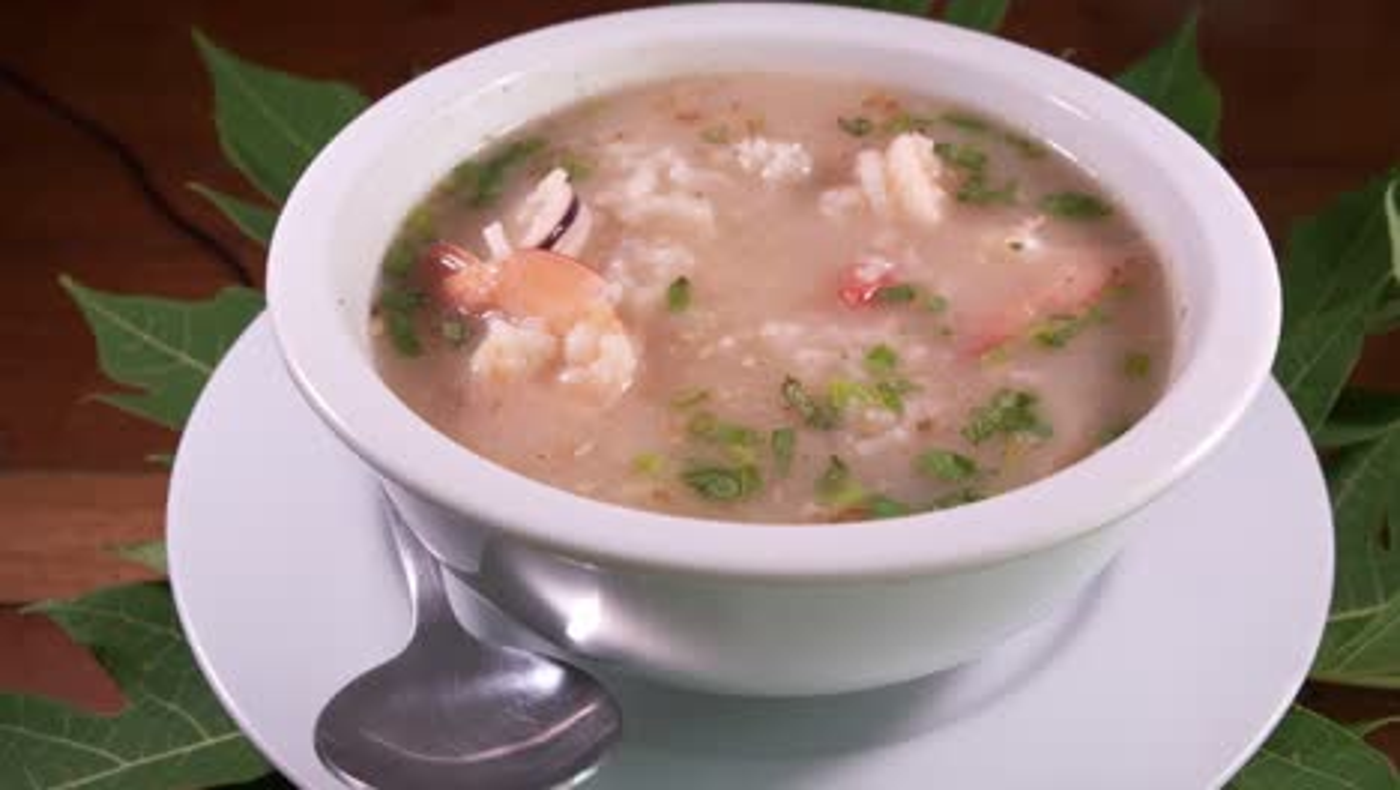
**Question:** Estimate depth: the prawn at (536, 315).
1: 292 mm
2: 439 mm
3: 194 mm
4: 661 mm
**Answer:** 2: 439 mm

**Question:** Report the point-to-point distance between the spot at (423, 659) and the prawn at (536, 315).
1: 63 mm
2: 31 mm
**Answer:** 1: 63 mm

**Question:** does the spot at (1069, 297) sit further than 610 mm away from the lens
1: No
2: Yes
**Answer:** 1: No

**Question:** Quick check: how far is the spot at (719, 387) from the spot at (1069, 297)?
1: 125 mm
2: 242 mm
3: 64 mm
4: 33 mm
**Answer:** 3: 64 mm

